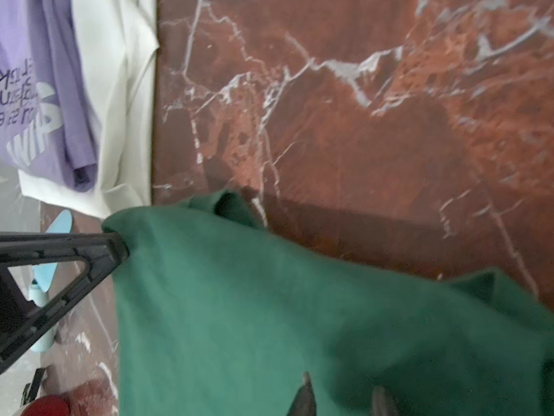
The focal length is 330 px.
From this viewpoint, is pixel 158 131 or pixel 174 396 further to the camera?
pixel 158 131

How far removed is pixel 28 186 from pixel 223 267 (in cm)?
40.2

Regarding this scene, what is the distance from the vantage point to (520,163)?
85mm

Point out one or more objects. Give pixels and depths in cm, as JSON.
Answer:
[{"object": "green cloth", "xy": [262, 324], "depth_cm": 13.0}, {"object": "lilac printed t-shirt", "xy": [34, 69], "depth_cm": 27.9}]

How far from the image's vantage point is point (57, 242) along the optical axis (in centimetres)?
19.1

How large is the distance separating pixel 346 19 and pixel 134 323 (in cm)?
19.3

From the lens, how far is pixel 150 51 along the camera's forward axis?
0.26 m

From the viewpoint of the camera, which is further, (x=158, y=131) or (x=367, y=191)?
(x=158, y=131)

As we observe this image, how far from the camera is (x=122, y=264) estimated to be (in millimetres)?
219

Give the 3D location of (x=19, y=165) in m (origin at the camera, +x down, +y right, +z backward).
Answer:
(-0.037, -0.235, -0.363)

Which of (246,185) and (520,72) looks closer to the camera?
(520,72)

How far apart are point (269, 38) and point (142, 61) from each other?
0.434ft

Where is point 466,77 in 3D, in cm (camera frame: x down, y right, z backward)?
(-3.9, 6.1, -9.7)

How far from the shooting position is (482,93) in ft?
0.30

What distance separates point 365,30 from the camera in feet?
0.41

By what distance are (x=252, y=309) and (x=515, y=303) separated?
0.303 ft

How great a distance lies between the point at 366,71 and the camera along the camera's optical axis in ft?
0.41

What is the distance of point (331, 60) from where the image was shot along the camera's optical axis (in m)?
0.14
